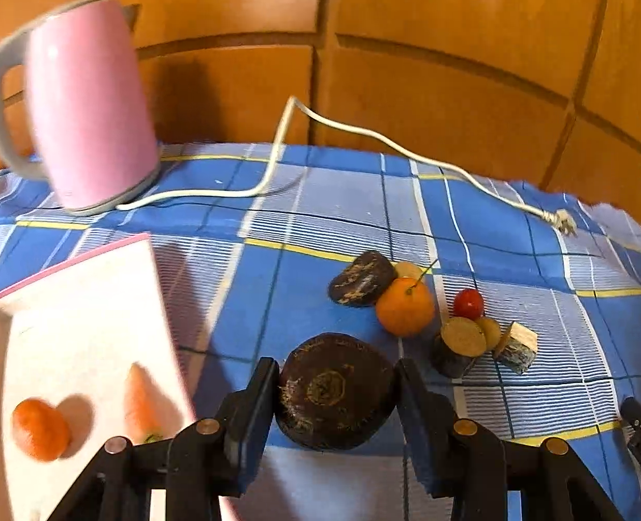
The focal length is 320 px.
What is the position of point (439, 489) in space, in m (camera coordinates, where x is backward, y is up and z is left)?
(-0.057, -0.054, -0.028)

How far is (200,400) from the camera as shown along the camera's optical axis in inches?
6.54

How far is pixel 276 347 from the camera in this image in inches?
7.89

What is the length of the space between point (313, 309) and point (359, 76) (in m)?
0.320

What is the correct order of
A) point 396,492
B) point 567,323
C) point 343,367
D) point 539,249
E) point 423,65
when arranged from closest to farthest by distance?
1. point 343,367
2. point 396,492
3. point 567,323
4. point 539,249
5. point 423,65

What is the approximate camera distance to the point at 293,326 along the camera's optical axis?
21.4 centimetres

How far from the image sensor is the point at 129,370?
0.166 m

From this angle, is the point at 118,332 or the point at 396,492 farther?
the point at 118,332

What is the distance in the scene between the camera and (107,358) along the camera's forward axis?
0.569ft

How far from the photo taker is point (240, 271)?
0.244 metres

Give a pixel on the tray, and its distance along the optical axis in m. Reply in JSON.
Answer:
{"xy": [79, 314], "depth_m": 0.196}

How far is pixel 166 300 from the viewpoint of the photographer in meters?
0.217

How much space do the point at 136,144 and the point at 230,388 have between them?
0.279 metres

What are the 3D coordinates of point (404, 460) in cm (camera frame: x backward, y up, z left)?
(-15.0, -11.3, -4.7)

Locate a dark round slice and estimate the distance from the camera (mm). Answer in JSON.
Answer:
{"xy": [336, 392], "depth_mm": 98}

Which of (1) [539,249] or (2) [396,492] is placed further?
(1) [539,249]

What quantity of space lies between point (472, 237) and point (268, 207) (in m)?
0.212

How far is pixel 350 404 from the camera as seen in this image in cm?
9.6

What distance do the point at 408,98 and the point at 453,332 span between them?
330 mm
